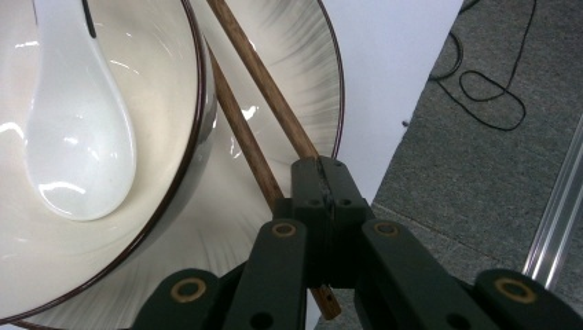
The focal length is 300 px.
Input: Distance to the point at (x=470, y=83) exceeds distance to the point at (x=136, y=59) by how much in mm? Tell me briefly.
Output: Around 740mm deeper.
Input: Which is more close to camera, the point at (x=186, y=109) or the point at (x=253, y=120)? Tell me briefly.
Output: Looks like the point at (x=186, y=109).
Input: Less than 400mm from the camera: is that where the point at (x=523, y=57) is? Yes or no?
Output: no
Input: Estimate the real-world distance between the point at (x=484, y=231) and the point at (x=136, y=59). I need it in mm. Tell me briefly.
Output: Roughly 963mm in a straight line.
